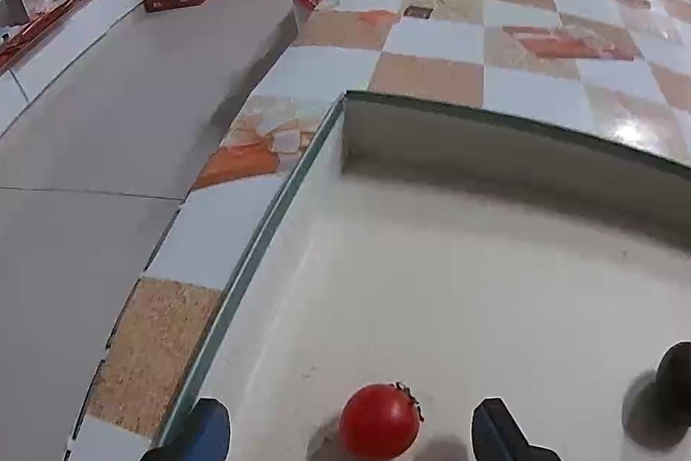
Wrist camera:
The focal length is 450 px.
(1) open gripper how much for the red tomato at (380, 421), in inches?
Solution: 0.9 inches
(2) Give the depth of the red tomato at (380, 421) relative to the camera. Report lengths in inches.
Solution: 4.5 inches
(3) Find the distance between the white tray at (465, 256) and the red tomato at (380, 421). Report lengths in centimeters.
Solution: 7.9 centimeters
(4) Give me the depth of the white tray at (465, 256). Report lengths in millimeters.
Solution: 168 millimeters
